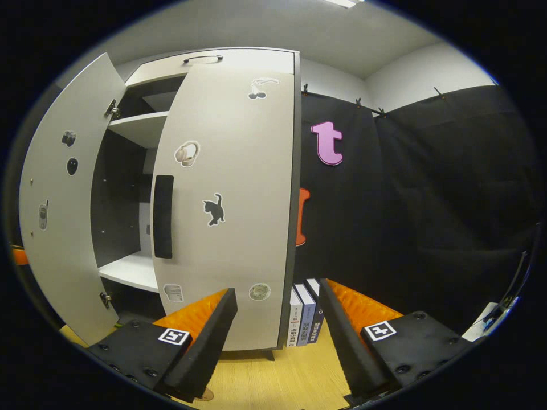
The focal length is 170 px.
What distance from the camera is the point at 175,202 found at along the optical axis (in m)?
0.238

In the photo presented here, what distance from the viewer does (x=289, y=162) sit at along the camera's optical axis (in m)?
0.301

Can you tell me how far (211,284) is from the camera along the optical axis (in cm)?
25.7

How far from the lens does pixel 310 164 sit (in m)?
0.808

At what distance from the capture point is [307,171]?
0.807 metres

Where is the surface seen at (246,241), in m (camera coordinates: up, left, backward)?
(-0.067, 0.045, -0.278)

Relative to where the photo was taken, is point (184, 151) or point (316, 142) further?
point (316, 142)

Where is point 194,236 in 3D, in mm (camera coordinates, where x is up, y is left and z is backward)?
(-55, 126, -250)

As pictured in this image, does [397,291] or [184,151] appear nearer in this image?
[184,151]

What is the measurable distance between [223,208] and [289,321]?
0.414 meters

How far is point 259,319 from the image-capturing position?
0.286 metres

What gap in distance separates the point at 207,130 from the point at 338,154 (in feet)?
2.418

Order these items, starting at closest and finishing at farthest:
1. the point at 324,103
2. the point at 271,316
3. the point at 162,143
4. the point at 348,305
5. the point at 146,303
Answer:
the point at 348,305
the point at 162,143
the point at 271,316
the point at 146,303
the point at 324,103

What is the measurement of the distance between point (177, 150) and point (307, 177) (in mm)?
655

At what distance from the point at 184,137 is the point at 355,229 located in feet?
2.809

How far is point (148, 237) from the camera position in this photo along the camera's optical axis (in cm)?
55.6

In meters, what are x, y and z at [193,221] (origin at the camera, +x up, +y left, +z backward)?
(-0.027, 0.126, -0.250)

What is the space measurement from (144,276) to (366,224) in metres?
0.977

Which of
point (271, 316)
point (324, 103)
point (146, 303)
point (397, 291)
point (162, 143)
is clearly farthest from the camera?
point (324, 103)

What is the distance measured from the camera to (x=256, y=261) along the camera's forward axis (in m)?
0.284

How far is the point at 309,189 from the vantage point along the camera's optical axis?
31.86 inches

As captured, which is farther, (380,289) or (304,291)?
(380,289)

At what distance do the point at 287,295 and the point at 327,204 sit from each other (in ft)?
1.980
